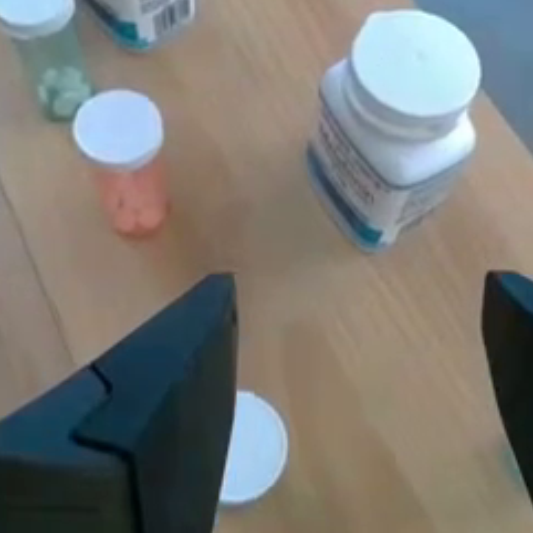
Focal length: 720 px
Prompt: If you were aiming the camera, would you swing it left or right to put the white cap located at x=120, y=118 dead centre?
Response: Left.

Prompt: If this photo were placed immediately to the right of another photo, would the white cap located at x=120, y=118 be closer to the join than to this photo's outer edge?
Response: Yes.

